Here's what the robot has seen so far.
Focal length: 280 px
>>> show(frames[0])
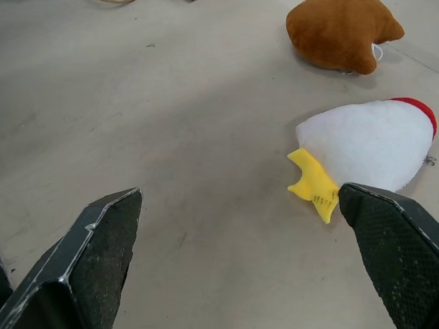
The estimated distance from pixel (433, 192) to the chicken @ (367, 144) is 6.8 cm.
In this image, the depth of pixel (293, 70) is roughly 26.0 cm.
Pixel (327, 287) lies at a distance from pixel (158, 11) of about 31.2 cm.
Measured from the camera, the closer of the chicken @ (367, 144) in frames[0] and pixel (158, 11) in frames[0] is the chicken @ (367, 144) in frames[0].
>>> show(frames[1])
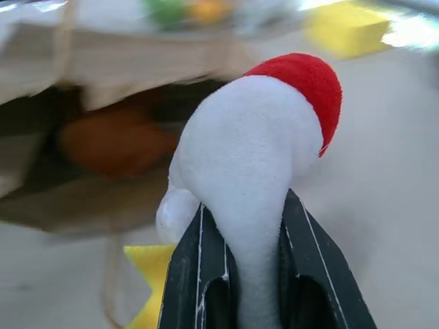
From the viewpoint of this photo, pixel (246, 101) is 7.4 cm away.
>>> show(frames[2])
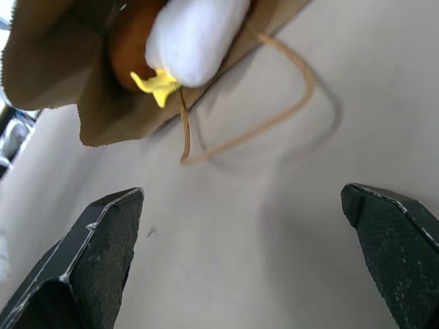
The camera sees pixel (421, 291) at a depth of 6.3 cm.
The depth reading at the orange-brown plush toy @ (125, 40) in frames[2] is 19.7 cm.
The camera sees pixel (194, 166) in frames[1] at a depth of 7.2 cm.
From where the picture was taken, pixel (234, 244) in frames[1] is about 6.3 cm away.
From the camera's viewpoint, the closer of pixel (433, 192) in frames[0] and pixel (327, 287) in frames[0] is pixel (327, 287) in frames[0].
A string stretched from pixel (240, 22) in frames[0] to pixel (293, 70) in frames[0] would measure 8.8 cm.
